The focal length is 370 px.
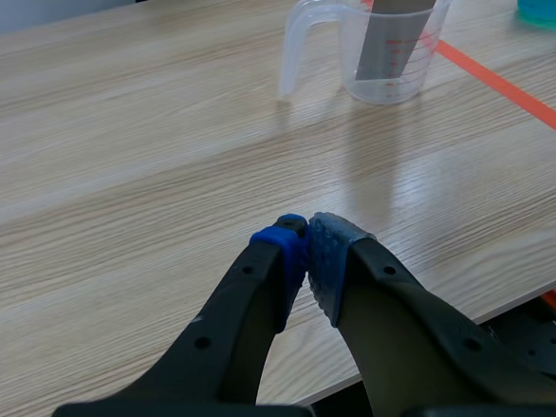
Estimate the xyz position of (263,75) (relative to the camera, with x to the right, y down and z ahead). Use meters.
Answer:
(-0.015, -0.139, 0.392)

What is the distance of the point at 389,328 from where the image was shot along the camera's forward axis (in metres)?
0.082

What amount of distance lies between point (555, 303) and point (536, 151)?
0.215 meters

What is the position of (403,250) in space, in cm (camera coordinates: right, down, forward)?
(8.0, 2.7, 23.8)

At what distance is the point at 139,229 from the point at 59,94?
23.9 centimetres

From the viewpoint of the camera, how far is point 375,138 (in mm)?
310

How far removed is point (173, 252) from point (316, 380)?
12.5cm

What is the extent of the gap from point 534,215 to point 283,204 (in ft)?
0.556

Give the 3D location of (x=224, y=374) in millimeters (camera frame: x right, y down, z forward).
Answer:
(-9, 27, 60)

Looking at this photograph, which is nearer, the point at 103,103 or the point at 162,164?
the point at 162,164

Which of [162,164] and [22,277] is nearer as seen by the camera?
[22,277]

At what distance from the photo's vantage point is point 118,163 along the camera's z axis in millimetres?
319

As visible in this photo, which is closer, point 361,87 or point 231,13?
point 361,87

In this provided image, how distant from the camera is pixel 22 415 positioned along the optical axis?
0.193m

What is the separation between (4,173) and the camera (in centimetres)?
32.5

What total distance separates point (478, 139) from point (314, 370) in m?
0.226

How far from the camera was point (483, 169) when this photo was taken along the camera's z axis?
0.277 metres

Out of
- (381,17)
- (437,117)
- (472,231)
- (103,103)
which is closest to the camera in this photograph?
(472,231)

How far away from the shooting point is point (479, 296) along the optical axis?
0.697 ft

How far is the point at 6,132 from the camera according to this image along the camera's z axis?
14.42 inches

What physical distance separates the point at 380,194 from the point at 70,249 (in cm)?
22.5

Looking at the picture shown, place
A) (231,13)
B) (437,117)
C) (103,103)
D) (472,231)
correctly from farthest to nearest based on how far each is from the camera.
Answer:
(231,13) → (103,103) → (437,117) → (472,231)

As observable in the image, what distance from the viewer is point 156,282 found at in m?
0.239
